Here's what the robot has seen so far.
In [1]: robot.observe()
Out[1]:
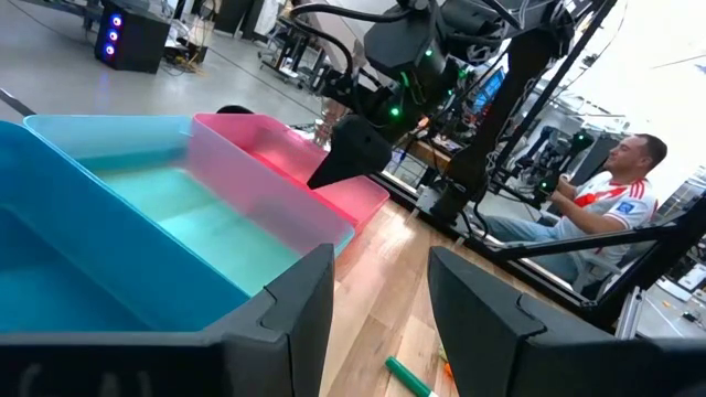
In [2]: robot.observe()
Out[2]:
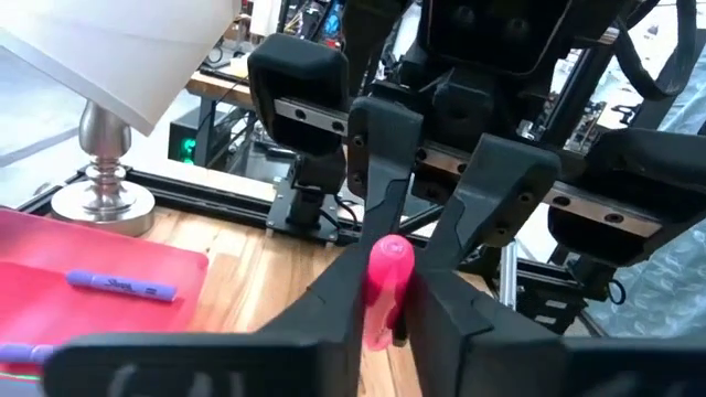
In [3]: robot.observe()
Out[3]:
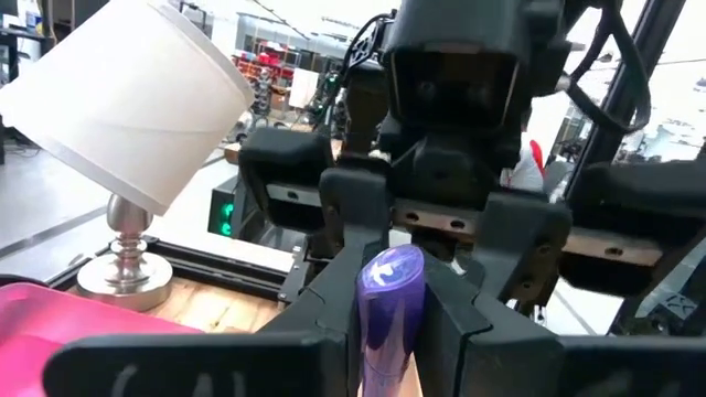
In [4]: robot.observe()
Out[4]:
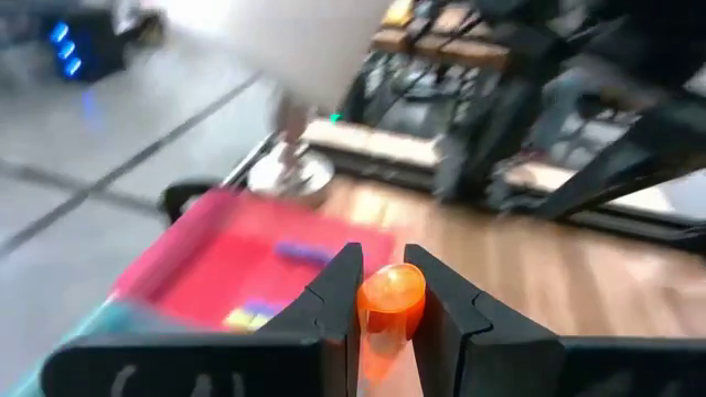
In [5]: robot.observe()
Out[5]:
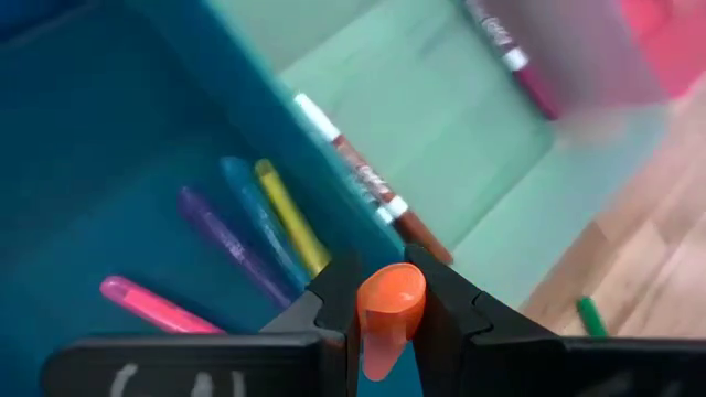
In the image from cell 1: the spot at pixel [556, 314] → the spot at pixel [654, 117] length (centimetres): 443
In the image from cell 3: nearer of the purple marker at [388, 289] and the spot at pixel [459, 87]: purple marker at [388, 289]
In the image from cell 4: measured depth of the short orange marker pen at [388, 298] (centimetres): 8
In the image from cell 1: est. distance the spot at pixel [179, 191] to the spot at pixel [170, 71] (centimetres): 385
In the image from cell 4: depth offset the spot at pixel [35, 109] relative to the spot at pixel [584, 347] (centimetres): 242
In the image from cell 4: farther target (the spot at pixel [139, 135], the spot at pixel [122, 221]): spot at pixel [139, 135]
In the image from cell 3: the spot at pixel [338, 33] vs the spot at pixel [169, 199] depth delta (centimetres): 348
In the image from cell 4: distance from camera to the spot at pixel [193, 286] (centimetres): 42
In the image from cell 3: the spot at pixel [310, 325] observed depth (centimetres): 6
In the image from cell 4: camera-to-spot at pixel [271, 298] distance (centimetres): 42
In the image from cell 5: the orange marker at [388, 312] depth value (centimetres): 7
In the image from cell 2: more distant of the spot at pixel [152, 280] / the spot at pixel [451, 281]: spot at pixel [152, 280]
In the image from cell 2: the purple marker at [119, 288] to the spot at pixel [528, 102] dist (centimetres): 46
